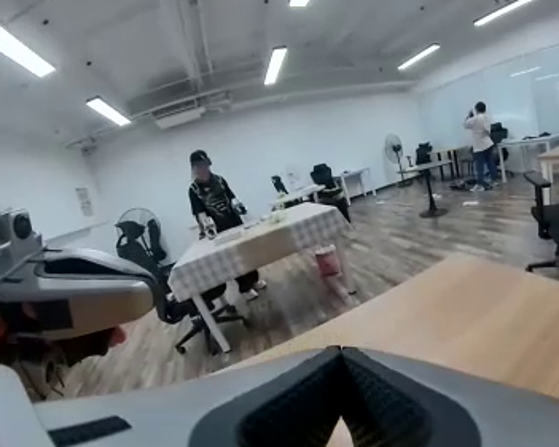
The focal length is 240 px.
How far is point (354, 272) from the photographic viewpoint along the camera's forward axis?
2.427m

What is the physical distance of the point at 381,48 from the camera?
5052mm

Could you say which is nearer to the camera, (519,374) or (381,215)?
(519,374)

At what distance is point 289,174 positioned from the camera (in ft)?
19.172

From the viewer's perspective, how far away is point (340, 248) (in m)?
1.930

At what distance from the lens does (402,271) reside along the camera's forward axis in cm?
208.4

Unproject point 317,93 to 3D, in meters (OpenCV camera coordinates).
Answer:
(0.807, -3.186, 5.449)

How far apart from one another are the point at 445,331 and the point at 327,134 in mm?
6105

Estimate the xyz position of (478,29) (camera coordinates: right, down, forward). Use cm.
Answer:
(398.9, -444.4, 326.7)

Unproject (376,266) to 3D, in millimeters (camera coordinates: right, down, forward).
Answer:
(1017, 459, 2372)

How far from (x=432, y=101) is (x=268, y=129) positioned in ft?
14.737

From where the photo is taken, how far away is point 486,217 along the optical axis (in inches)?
95.58

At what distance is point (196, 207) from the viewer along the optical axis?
2.441 metres

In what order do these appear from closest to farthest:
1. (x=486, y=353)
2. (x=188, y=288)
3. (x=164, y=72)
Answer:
(x=486, y=353) → (x=188, y=288) → (x=164, y=72)

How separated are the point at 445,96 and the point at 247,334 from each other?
685.3cm

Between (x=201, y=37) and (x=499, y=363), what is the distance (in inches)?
189.17

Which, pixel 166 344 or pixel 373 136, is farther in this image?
pixel 373 136

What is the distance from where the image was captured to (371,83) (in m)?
5.404

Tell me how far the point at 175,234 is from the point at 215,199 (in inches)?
145.20

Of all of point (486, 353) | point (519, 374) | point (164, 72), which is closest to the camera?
point (519, 374)

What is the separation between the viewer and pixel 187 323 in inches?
104.15

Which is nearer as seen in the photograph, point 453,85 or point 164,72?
point 164,72

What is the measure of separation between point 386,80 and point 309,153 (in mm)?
2884
